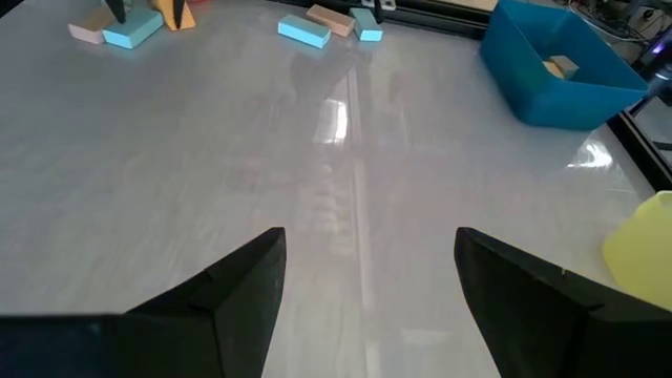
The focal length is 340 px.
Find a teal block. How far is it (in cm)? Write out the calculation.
Position in the image: (297, 27)
Edges: (278, 22), (328, 39)
Apparent span = √((328 − 278)² + (39 − 22)²) = 53 px
True span ≈ 6.5 cm
Distance = focal length × true span ÷ apparent span = 340 × 6.5 ÷ 53 = 41.7 cm
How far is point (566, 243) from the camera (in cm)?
30.2
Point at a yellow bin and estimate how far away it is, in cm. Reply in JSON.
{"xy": [637, 246], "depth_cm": 26.9}
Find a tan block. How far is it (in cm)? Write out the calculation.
Position in the image: (87, 29)
Edges: (77, 38), (113, 17)
Apparent span = √((113 − 77)² + (38 − 17)²) = 42 px
True span ≈ 4.3 cm
Distance = focal length × true span ÷ apparent span = 340 × 4.3 ÷ 42 = 34.8 cm
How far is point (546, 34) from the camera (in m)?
0.491
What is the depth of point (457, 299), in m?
0.251
